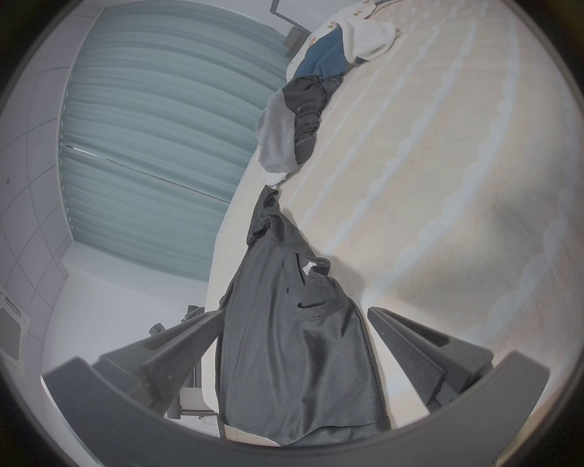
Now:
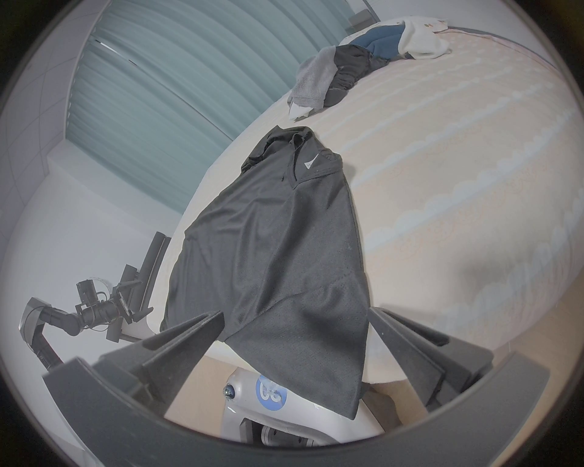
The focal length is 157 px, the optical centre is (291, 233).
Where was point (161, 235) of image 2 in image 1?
[194, 307]
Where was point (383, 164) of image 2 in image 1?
[396, 272]
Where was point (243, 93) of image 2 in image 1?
[221, 156]
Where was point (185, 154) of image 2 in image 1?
[191, 228]
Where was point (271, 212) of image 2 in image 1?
[286, 329]
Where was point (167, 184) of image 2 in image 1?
[184, 259]
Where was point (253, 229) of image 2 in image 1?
[276, 345]
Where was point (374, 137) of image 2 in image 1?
[373, 218]
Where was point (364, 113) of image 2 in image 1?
[347, 172]
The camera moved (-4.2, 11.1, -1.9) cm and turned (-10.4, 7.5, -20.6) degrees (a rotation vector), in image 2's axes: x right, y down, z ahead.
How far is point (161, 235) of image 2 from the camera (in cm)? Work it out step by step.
Same point in image 1: (194, 307)
Lens distortion: too large to triangulate
Depth ≈ 199.9 cm
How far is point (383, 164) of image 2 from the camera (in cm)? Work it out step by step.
Same point in image 1: (396, 272)
Lens distortion: too large to triangulate
Depth ≈ 14.7 cm
